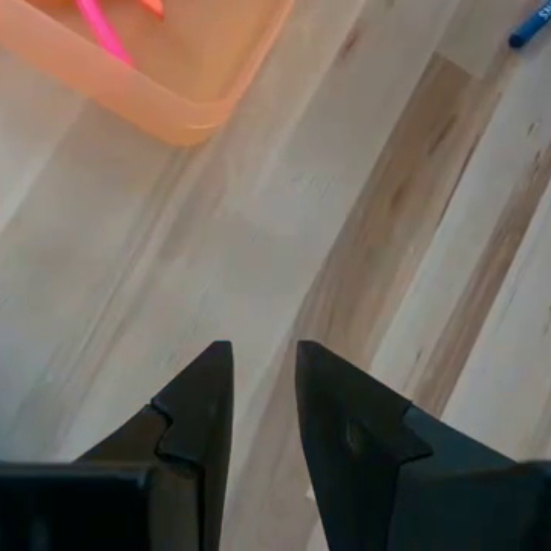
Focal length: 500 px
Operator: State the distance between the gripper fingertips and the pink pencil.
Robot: about 20.0cm
